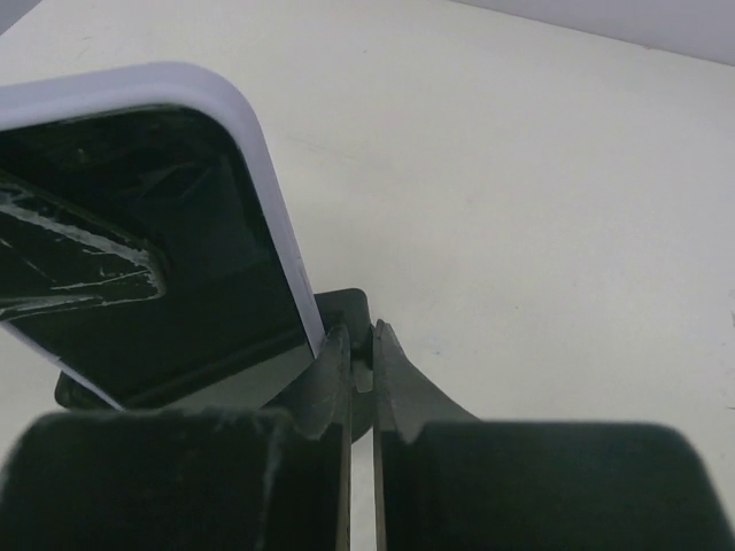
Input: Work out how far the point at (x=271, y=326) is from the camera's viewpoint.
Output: Roughly 0.152 m from the viewpoint.
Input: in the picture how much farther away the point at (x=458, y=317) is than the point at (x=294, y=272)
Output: Roughly 0.214 m.
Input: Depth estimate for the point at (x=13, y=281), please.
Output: 0.112 m.
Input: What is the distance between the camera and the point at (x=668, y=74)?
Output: 0.456 m from the camera.
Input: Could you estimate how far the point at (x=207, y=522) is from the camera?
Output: Depth: 0.030 m.
